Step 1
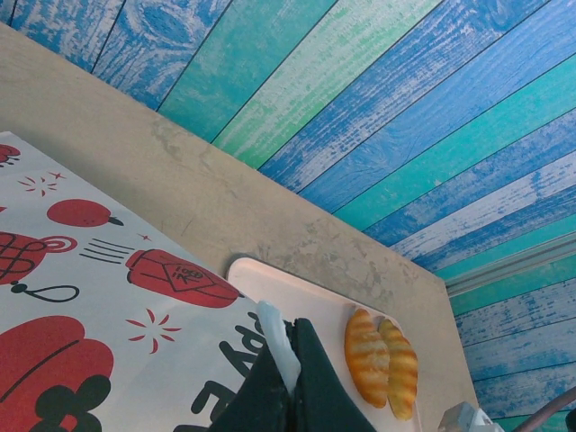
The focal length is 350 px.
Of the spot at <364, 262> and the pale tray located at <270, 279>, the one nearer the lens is the pale tray located at <270, 279>.
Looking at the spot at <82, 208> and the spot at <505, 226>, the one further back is the spot at <505, 226>.
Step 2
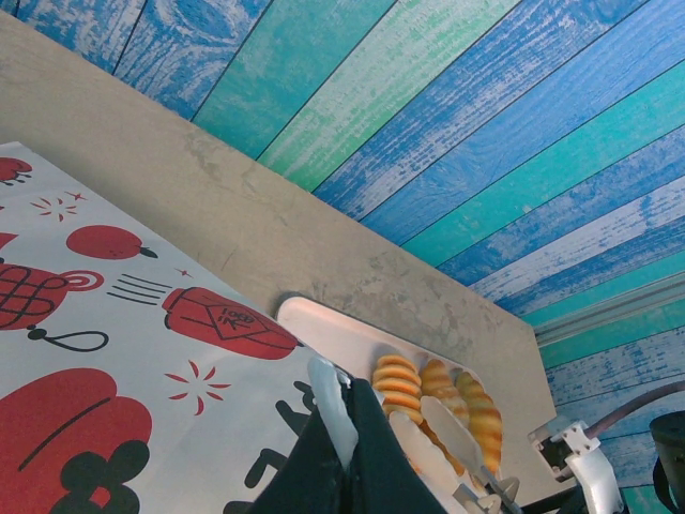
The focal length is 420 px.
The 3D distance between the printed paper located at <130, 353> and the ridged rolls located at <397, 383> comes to 34.3 cm.
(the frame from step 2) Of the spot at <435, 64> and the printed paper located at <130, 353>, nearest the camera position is the printed paper located at <130, 353>.
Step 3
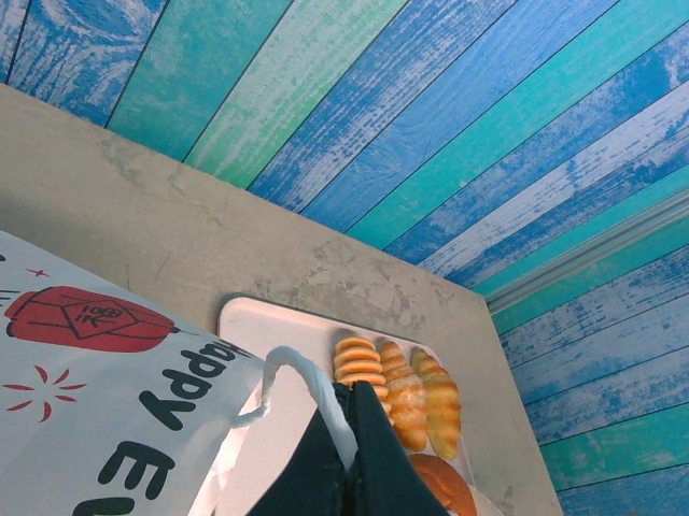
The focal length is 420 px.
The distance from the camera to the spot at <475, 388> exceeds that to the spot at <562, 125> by 12.1 cm.
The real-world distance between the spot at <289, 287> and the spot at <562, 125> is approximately 45.3 cm.
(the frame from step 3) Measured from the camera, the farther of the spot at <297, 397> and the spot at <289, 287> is the spot at <289, 287>.
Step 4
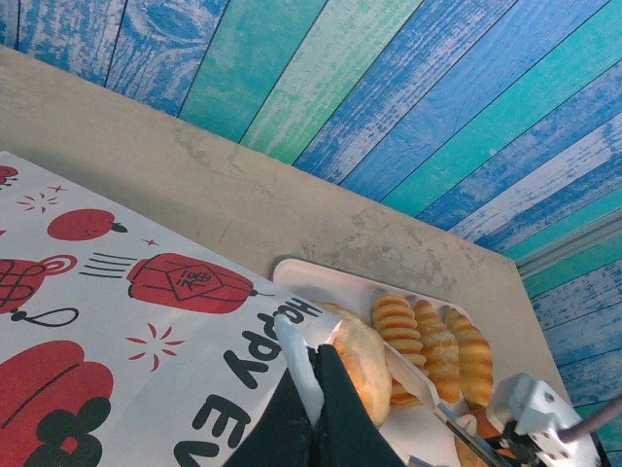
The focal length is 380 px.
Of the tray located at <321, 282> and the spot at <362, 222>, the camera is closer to the tray located at <321, 282>.
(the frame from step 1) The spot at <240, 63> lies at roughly 47.3 cm from the camera.
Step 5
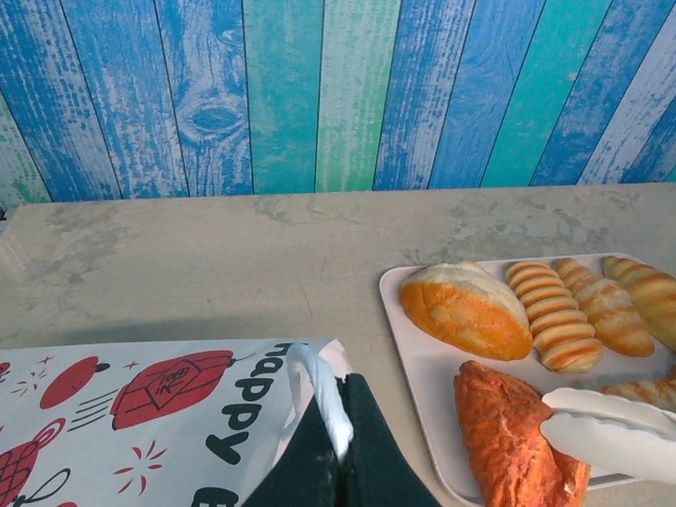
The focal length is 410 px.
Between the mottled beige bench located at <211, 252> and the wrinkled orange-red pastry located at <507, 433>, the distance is 38.5 cm.
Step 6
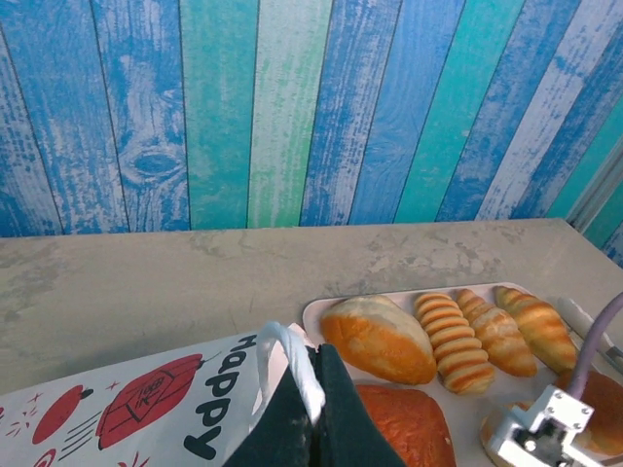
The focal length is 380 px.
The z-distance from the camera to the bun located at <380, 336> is 44.1 cm.
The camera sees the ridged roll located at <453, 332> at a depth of 48.3 cm.
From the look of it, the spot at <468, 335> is 48.8 cm from the camera.
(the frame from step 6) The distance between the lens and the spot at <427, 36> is 54.2 cm.
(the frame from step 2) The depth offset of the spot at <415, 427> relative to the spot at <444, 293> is -28.9 cm.
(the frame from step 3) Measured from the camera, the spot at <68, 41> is 41.4 cm away.
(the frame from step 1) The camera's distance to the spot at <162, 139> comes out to 49.0 cm.
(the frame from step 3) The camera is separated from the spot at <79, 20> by 40.1 cm.
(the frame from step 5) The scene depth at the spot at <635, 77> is 61.4 cm.
